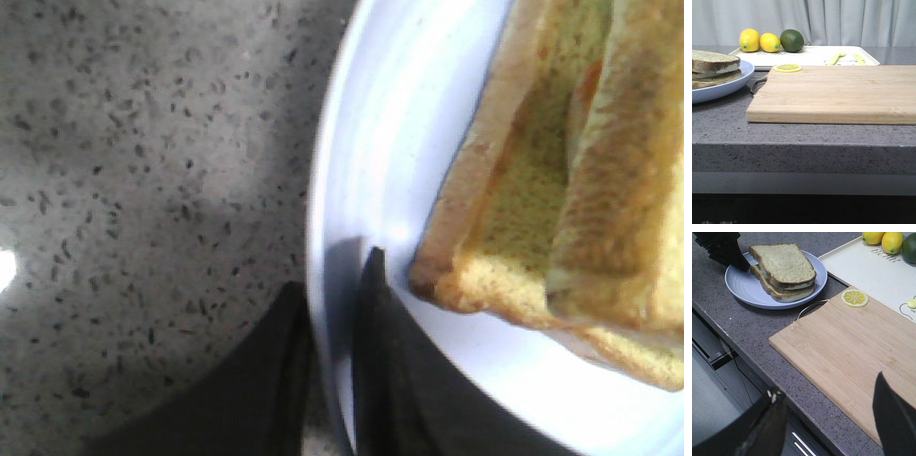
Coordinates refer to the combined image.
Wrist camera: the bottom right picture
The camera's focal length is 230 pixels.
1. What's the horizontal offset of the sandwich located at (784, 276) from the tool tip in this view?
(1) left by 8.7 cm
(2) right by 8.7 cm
(1)
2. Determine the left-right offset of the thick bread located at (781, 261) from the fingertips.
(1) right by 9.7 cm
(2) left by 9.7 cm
(2)
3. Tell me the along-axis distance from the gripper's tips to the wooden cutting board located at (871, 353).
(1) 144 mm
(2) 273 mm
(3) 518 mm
(2)
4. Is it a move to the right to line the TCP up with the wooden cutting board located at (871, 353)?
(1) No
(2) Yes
(2)
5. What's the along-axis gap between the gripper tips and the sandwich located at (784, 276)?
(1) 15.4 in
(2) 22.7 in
(1)
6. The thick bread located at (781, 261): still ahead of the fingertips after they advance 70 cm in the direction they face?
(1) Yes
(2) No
(2)
